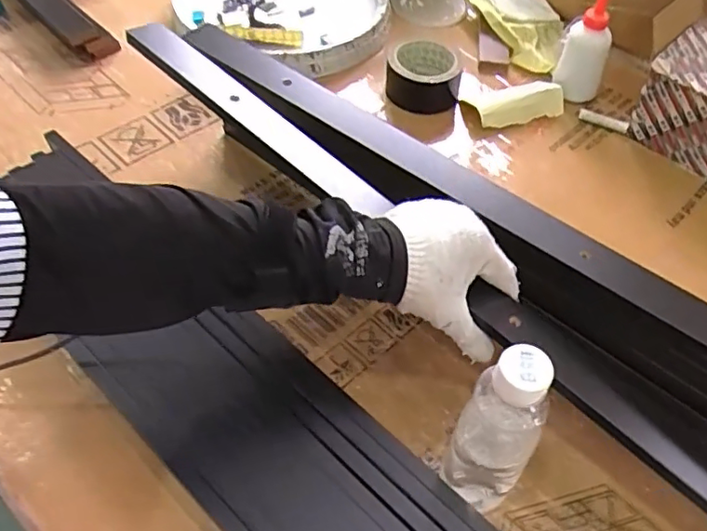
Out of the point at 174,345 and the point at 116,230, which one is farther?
the point at 174,345

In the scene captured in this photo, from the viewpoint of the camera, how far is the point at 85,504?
463 mm

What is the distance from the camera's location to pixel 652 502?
0.46 metres

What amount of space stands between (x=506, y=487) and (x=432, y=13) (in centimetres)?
70.4

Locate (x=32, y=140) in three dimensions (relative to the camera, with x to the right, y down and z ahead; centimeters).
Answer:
(-35.8, -14.0, 72.7)

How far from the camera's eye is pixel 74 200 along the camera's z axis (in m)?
0.35

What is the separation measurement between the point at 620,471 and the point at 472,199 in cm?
26.3

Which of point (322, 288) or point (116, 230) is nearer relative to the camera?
point (116, 230)

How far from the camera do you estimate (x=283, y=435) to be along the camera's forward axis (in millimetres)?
479

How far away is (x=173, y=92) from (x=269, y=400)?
43.6 centimetres

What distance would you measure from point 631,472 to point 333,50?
0.61m

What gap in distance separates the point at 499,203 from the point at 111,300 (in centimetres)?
28.8

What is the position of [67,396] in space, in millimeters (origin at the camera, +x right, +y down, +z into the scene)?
(-236, 111, 527)

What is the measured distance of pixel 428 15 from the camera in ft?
2.86

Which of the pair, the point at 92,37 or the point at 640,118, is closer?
the point at 640,118

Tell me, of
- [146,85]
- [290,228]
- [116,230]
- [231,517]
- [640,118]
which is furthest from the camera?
[146,85]

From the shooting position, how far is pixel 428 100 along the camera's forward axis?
75.1 cm

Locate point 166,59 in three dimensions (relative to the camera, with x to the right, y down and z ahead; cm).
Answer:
(-16.4, -18.5, 56.4)

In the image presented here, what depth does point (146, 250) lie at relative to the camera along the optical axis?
1.195 feet

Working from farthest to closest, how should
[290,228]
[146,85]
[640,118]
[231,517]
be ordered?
[146,85]
[640,118]
[231,517]
[290,228]

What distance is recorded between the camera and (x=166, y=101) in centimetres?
74.8

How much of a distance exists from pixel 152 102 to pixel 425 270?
48.5 cm

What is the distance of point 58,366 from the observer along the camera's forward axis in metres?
0.53
